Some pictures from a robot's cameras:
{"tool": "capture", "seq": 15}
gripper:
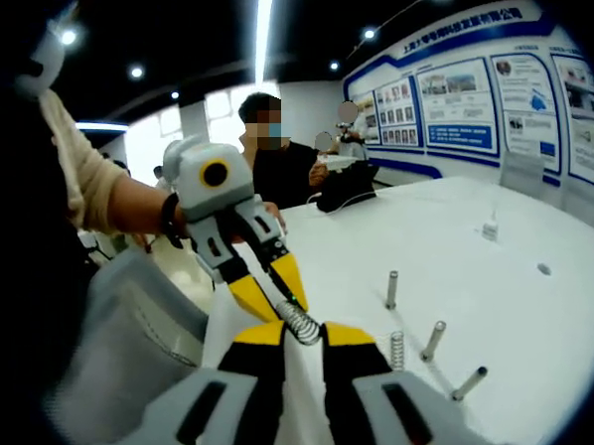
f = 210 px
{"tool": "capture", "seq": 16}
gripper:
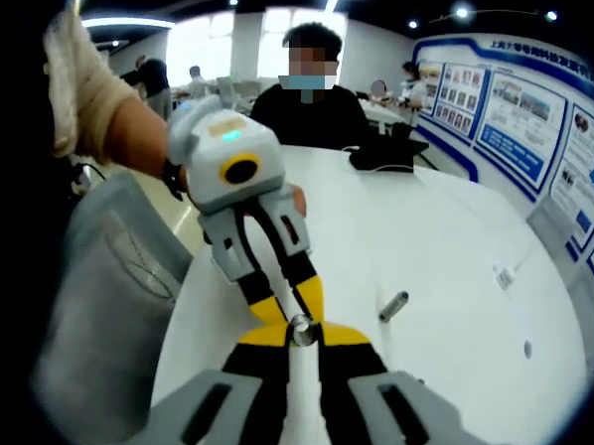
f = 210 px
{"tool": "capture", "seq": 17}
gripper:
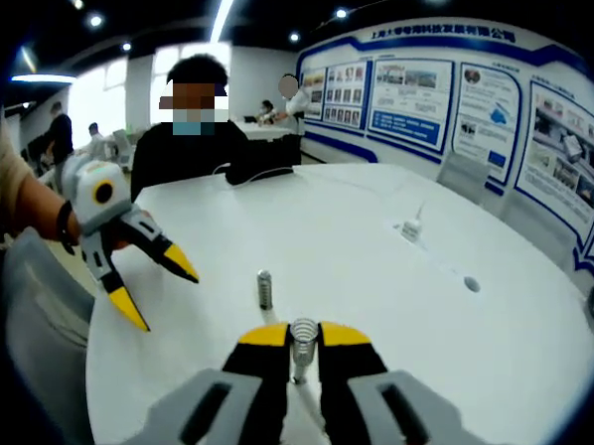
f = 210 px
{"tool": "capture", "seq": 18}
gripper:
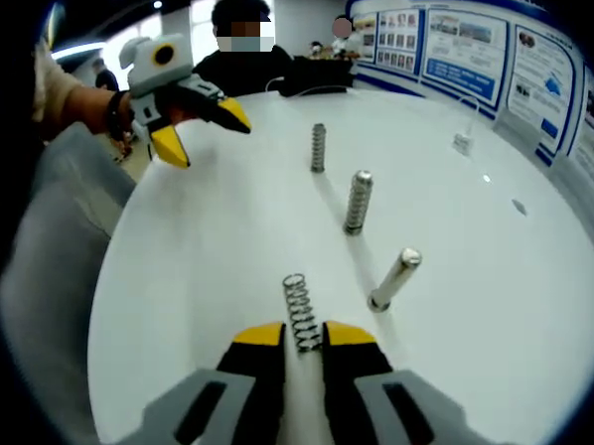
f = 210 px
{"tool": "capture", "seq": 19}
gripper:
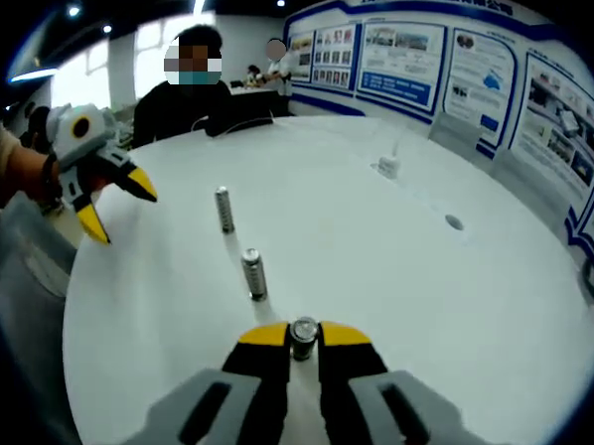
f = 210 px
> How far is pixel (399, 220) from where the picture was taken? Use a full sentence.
The camera sees pixel (399, 220) at a depth of 0.9 feet.
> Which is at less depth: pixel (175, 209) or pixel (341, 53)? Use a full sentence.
Of pixel (175, 209) and pixel (341, 53), the lower depth value goes to pixel (175, 209).
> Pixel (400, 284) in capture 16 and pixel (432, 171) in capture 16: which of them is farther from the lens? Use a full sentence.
When pixel (400, 284) in capture 16 and pixel (432, 171) in capture 16 are compared by camera distance, the farther is pixel (432, 171) in capture 16.
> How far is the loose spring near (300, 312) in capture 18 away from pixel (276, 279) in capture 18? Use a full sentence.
The direct distance between the loose spring near (300, 312) in capture 18 and pixel (276, 279) in capture 18 works out to 0.1 feet.
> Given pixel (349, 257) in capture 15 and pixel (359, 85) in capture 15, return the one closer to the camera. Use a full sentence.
Measured from the camera, the closer of pixel (349, 257) in capture 15 and pixel (359, 85) in capture 15 is pixel (349, 257) in capture 15.
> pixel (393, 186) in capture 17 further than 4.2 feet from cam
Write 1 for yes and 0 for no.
0
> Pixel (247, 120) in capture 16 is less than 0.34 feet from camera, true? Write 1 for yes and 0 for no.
0
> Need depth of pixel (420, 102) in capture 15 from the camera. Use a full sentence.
Seen from the camera, pixel (420, 102) in capture 15 lies at a depth of 6.8 feet.
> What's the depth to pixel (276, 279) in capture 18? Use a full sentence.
Measured from the camera, pixel (276, 279) in capture 18 is 0.5 feet away.
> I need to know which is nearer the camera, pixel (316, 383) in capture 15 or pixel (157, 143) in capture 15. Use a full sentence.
In the depth comparison of pixel (316, 383) in capture 15 and pixel (157, 143) in capture 15, the closer one is pixel (316, 383) in capture 15.
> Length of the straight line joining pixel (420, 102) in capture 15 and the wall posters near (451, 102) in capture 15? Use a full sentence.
As the crow flies, pixel (420, 102) in capture 15 to the wall posters near (451, 102) in capture 15 is 1.8 feet.
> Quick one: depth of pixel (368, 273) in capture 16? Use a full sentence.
Relative to the camera, pixel (368, 273) in capture 16 sits at a depth of 0.9 feet.
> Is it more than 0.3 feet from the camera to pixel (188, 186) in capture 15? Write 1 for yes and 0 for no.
1
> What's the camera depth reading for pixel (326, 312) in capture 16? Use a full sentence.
Along the camera's viewing axis, pixel (326, 312) in capture 16 is 0.8 feet out.
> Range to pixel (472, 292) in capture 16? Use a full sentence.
The distance from the camera to pixel (472, 292) in capture 16 comes out to 0.8 feet.
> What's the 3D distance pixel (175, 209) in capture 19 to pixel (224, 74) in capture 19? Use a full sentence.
From pixel (175, 209) in capture 19 to pixel (224, 74) in capture 19 it is 14.8 feet.
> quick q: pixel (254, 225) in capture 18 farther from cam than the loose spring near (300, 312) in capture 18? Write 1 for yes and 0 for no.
1
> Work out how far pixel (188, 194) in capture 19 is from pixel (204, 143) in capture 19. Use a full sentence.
The straight-line distance between pixel (188, 194) in capture 19 and pixel (204, 143) in capture 19 is 0.9 feet.
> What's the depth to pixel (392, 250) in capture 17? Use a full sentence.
Measured from the camera, pixel (392, 250) in capture 17 is 1.1 feet away.
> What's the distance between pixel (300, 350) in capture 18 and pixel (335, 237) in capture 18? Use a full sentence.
Pixel (300, 350) in capture 18 and pixel (335, 237) in capture 18 sit about 0.3 feet from each other.
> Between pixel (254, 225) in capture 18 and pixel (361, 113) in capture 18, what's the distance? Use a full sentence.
Pixel (254, 225) in capture 18 and pixel (361, 113) in capture 18 are 1.3 feet apart.
